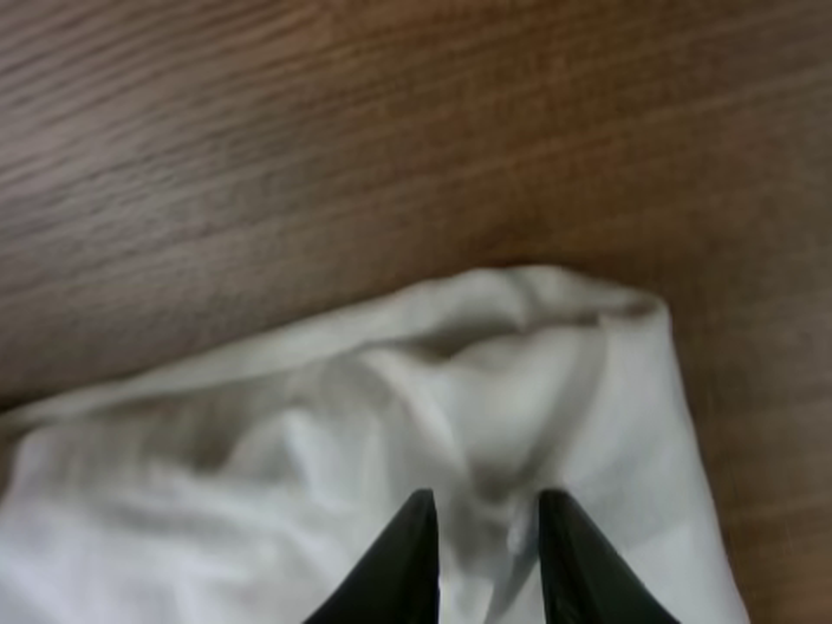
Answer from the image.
Operator: Hey, is the hand aimed at the white fabric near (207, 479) to within about 4 centimeters? (Y/N)
Robot: N.
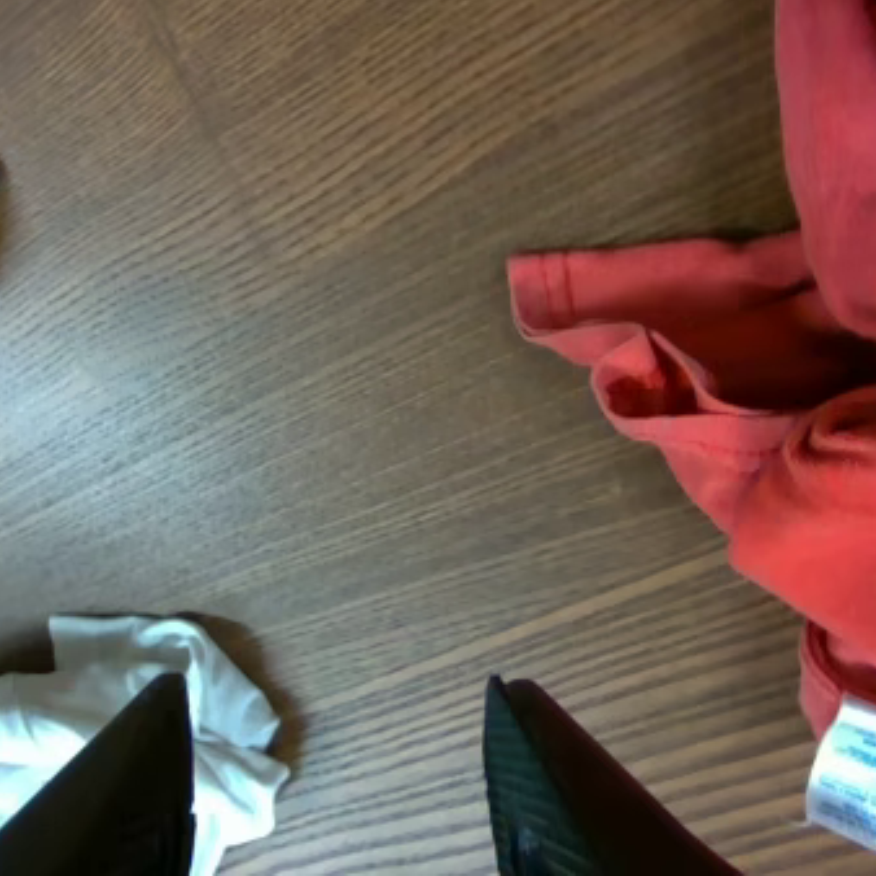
Operator: Hey, is the hand aimed at the red garment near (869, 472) to within about 4.4 centimeters? (Y/N)
Robot: N.
